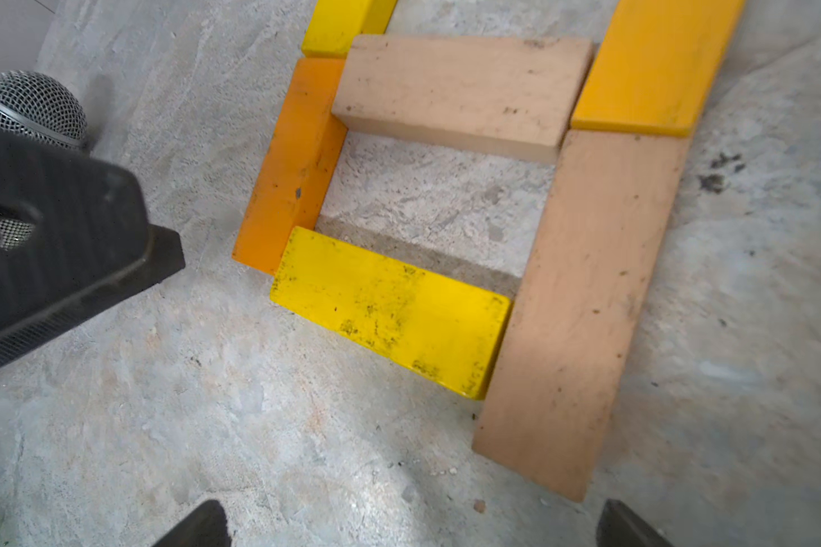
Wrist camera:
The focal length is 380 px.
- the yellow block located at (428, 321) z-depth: 124 mm
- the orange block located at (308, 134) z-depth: 163 mm
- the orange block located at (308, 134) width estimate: 32 mm
